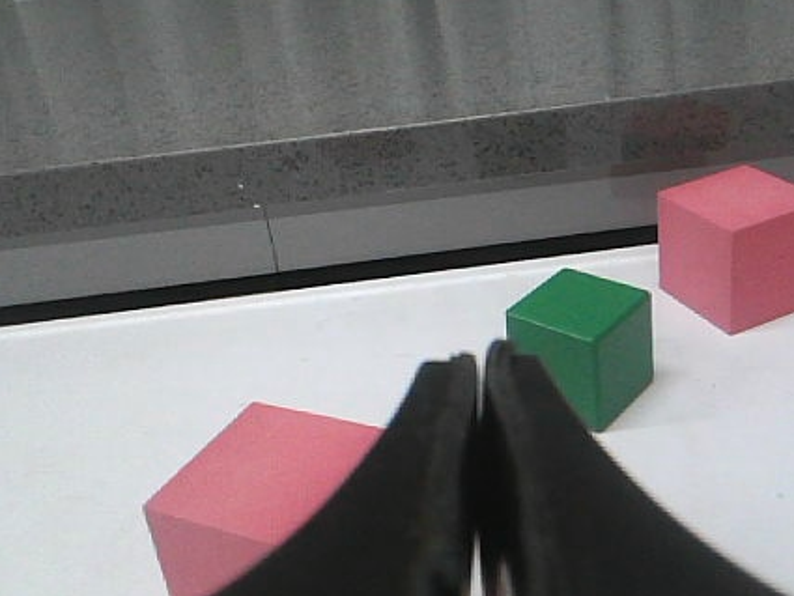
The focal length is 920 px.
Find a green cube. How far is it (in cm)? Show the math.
Position in the image: (585, 322)
Endpoints: (545, 280), (644, 387)
Size in the image = sqrt((644 - 545)^2 + (387 - 280)^2) = 146 px
Physical size ≈ 6.7 cm
Depth = focal length * physical size / size in the image = 920 * 6.7 / 146 = 42.2 cm
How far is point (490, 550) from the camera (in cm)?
11.0
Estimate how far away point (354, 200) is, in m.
0.542
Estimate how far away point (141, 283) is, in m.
0.561
